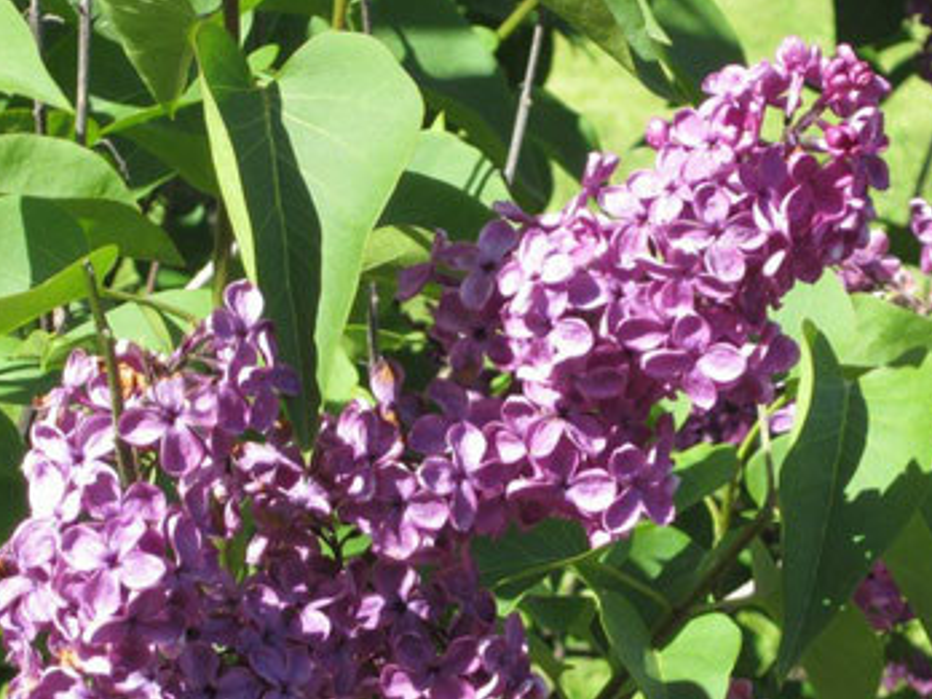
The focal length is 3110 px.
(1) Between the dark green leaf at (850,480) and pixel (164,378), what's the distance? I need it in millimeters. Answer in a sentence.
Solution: The direct distance between the dark green leaf at (850,480) and pixel (164,378) works out to 146 mm.
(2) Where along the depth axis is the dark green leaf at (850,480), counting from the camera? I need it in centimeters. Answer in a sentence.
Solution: The dark green leaf at (850,480) is at a depth of 66.6 cm.
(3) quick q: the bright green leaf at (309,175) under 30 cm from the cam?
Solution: no
